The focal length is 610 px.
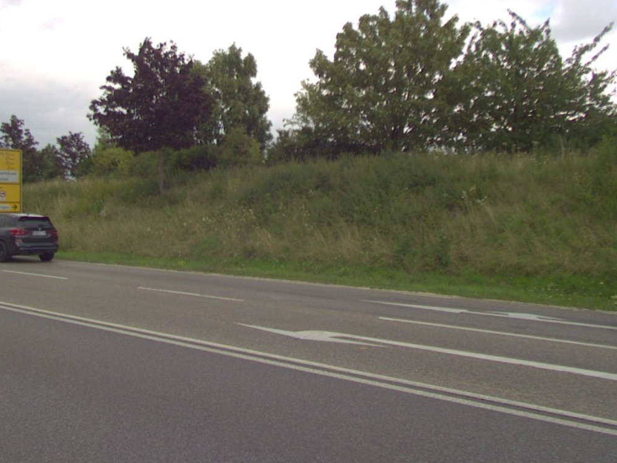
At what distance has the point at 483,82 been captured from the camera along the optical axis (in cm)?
2499

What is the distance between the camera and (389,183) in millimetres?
21815

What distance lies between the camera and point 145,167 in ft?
132

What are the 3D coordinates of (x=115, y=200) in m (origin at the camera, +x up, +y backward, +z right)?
(1.65, -32.87, -10.68)

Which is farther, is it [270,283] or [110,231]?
[110,231]

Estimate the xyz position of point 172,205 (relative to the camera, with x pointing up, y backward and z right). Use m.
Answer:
(1.20, -28.31, -6.38)

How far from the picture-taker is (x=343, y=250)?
63.4 ft

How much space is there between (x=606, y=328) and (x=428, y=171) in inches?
497

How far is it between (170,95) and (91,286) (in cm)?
1732

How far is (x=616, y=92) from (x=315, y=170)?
11155 mm

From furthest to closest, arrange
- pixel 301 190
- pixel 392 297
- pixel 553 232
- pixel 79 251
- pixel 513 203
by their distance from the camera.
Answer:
1. pixel 79 251
2. pixel 301 190
3. pixel 513 203
4. pixel 553 232
5. pixel 392 297

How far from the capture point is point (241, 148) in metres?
36.1

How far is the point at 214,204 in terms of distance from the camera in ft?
87.0

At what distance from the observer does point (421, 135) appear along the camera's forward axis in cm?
2867

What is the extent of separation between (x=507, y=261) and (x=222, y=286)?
7.26m

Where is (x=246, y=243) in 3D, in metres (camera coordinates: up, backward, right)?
(-0.42, -21.93, -2.25)

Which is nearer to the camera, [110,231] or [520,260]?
[520,260]

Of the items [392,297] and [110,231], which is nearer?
[392,297]

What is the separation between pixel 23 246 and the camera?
19.1 m

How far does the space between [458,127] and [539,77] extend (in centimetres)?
384

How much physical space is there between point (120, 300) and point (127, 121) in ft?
70.1

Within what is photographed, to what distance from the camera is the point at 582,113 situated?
2473 cm

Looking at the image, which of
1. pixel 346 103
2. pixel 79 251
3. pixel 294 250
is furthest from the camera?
pixel 346 103
